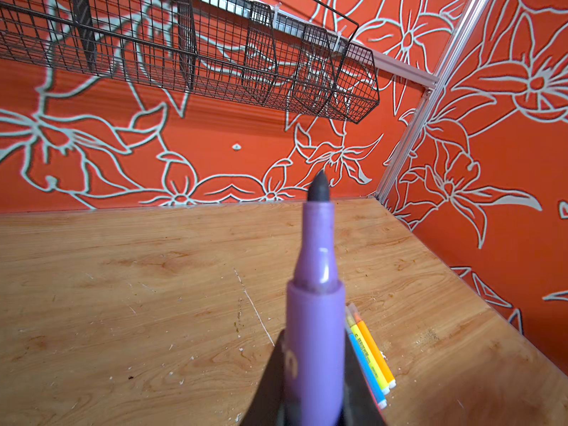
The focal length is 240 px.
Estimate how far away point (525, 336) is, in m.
0.60
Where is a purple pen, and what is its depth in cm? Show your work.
Location: (314, 321)
Edges: (286, 297), (344, 299)
Size in the image = sqrt((344 - 286)^2 + (299 - 297)^2) = 58 px
Real size: about 1.4 cm
Distance from the camera = focal length * real size / size in the image = 240 * 1.4 / 58 = 5.8 cm
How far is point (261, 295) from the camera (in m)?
0.43
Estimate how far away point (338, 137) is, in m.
0.70
